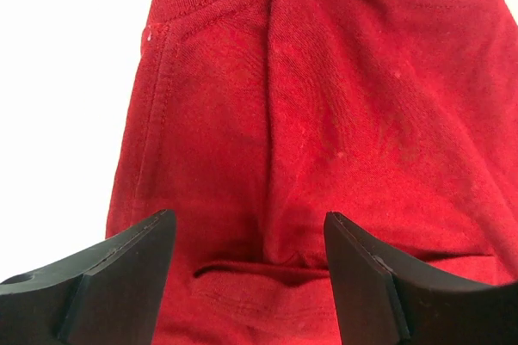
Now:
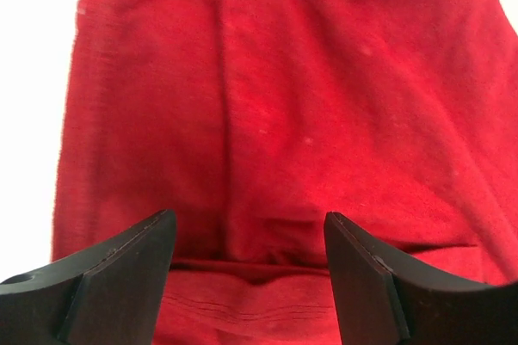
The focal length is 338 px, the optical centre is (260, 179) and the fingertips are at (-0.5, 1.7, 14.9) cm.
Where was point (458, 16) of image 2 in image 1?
[480, 43]
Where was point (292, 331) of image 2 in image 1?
[319, 331]
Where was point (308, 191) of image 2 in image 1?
[338, 200]
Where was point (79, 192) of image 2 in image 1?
[134, 198]
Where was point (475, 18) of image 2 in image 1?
[496, 45]
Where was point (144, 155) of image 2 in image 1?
[194, 166]
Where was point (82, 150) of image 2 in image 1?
[139, 160]
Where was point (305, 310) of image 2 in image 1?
[332, 311]
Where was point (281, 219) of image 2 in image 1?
[312, 226]
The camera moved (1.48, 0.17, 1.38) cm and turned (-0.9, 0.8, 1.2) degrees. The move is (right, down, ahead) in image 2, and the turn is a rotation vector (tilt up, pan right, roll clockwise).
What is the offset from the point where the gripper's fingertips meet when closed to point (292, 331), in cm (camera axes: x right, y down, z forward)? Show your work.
Same point in image 1: (319, 331)
Lens distortion: small
With the camera's turn undone = (319, 331) rotated by (0.9, -0.8, -1.2) degrees = (317, 323)
Shift in x = 317 - 292 = 25 px
Pixels from centre = 317 - 260 = 57 px
Depth = (focal length × move right - pixels from centre × move ahead) / shift = (338 × 1.48 - 57 × 1.38) / 25 = (500.24 - 78.66) / 25 = 421.58 / 25 = 16.9 cm
Right of the camera = (x - centre x) × depth / focal length = (292 - 260) × 16.9 / 338 = 1.6 cm
Down from the camera = (y - centre y) × depth / focal length = (331 - 179) × 16.9 / 338 = 7.6 cm
From the fingertips = (right, down, depth) - fingertips = (1.6, 7.6, 16.9) - (-0.5, 1.7, 14.9) = (2.1, 5.9, 2.0) cm
Would closing now pinch that exact spot? no
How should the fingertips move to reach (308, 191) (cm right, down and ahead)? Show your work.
Same point in image 1: (338, 200)
Lens distortion: small
With the camera's turn undone = (338, 200) rotated by (0.9, -0.8, -1.2) degrees = (333, 193)
Shift in x = 333 - 308 = 25 px
Pixels from centre = 333 - 260 = 73 px
Depth = (focal length × move right - pixels from centre × move ahead) / shift = (338 × 1.48 - 73 × 1.38) / 25 = (500.24 - 100.74) / 25 = 399.5 / 25 = 16.0 cm
Right of the camera = (x - centre x) × depth / focal length = (308 - 260) × 16.0 / 338 = 2.3 cm
Down from the camera = (y - centre y) × depth / focal length = (191 - 179) × 16.0 / 338 = 0.6 cm
From the fingertips = (right, down, depth) - fingertips = (2.3, 0.6, 16.0) - (-0.5, 1.7, 14.9) = (2.8, -1.1, 1.1) cm
Would closing now pinch that exact spot? no
